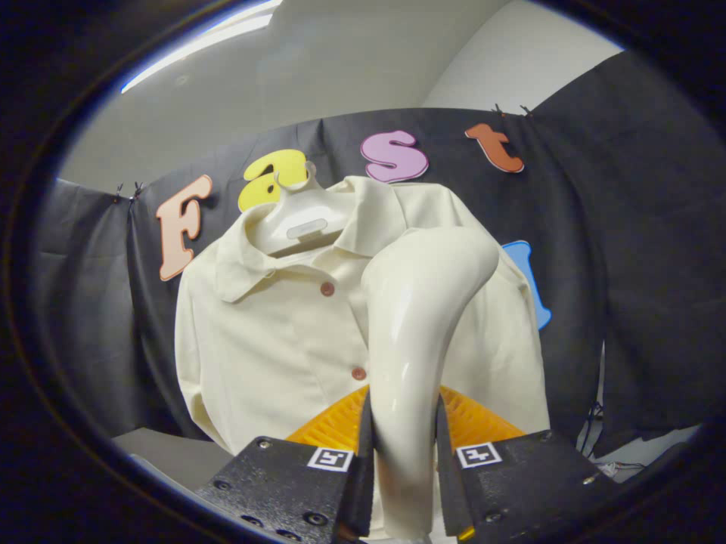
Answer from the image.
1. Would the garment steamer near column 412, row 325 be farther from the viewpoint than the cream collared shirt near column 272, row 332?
No.
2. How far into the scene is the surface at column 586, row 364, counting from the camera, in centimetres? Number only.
48.3
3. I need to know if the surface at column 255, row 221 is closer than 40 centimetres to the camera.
Yes.
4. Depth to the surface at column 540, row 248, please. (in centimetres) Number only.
57.3
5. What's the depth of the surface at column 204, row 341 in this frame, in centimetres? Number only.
22.3
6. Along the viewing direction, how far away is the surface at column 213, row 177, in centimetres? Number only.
63.3
